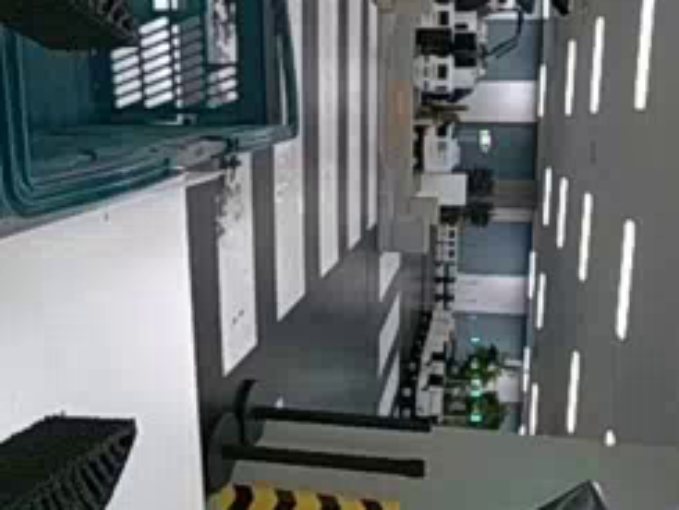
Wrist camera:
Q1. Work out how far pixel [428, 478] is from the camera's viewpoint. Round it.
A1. 274 centimetres.

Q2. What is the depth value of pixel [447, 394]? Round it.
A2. 1033 centimetres.

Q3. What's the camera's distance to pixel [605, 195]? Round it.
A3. 723 centimetres.

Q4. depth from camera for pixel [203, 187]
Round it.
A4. 238 centimetres.

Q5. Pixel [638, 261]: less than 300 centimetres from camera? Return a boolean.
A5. False

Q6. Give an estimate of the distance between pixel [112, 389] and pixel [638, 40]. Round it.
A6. 677 centimetres.

